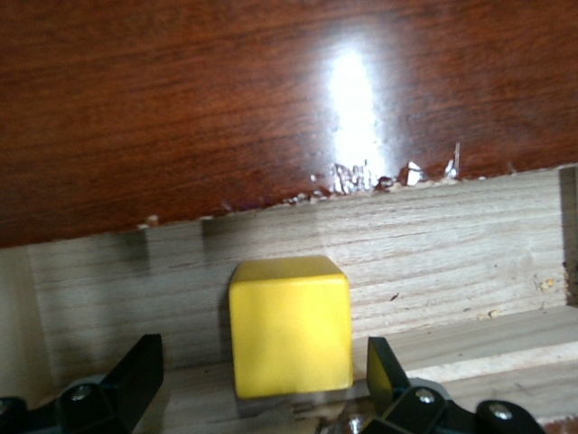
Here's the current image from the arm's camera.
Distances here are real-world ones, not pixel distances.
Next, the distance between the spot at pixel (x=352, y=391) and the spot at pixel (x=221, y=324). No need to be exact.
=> About 8 centimetres
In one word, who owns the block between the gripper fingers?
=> Unknown
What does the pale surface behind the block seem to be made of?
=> Light, unfinished wood
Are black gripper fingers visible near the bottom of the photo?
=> Yes, two black gripper fingers are visible near the bottom.
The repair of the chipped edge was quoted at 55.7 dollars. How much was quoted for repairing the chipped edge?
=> 55.7 dollars
